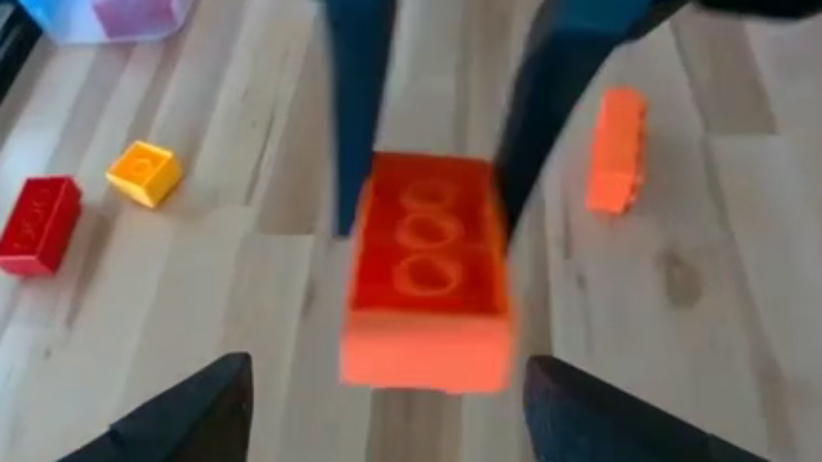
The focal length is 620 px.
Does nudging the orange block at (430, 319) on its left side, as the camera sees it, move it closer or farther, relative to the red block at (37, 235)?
farther
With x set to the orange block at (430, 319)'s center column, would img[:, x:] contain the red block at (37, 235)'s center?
no
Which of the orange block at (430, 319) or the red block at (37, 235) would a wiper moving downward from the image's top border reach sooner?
the red block
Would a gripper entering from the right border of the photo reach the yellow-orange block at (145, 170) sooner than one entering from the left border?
no
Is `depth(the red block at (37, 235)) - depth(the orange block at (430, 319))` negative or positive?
positive
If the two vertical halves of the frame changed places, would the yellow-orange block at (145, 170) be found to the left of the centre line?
no
